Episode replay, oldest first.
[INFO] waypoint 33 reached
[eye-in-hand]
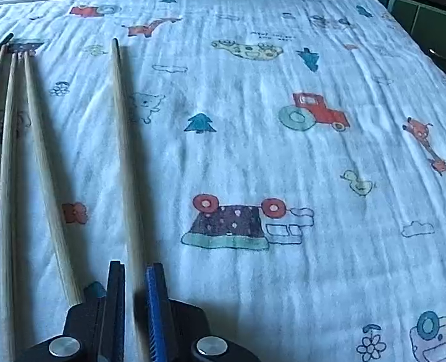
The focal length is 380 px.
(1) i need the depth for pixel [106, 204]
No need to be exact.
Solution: 16 cm
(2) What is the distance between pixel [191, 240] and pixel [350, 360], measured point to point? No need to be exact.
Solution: 8 cm
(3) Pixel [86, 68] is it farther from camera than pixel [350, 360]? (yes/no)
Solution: yes
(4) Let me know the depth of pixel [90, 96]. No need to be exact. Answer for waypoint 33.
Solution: 21 cm
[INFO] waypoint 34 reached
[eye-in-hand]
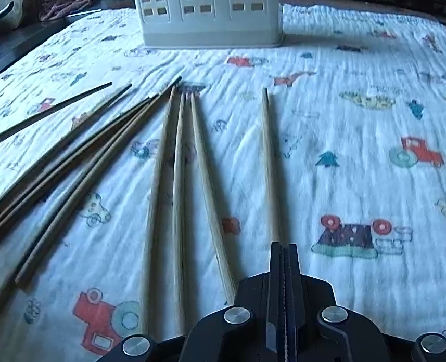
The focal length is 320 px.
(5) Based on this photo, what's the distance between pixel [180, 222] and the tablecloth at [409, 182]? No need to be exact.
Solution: 15 cm
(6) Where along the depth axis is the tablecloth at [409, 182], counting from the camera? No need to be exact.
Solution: 19 cm
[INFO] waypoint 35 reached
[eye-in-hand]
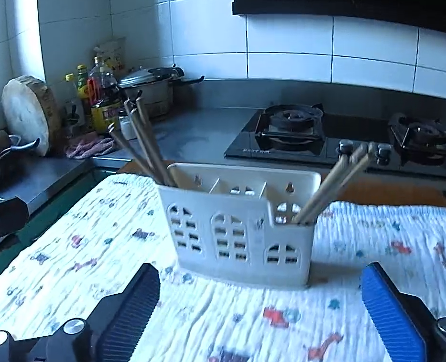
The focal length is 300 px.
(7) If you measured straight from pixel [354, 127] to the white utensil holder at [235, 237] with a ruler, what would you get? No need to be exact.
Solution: 77 cm
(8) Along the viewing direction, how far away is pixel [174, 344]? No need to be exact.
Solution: 30 cm
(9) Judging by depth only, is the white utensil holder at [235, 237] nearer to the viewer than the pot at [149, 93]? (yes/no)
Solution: yes
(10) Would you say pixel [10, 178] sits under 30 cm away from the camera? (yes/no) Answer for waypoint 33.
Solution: yes
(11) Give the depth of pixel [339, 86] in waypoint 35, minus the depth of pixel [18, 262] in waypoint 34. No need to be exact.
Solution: 83 cm
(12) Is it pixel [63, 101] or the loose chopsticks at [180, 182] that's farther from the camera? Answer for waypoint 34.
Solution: pixel [63, 101]
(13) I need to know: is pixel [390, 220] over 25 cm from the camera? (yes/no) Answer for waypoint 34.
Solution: no
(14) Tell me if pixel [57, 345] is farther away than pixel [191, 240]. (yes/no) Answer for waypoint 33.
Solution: no
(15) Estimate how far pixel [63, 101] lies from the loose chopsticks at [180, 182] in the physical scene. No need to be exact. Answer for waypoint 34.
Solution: 22 cm
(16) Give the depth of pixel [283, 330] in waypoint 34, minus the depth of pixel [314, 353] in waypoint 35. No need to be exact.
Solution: -19 cm
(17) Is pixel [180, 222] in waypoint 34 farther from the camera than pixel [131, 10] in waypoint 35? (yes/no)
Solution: no
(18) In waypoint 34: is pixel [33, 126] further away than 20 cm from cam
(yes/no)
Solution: yes
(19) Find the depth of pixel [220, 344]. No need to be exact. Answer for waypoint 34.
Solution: 7 cm
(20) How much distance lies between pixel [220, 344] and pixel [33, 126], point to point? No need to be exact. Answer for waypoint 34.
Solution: 32 cm
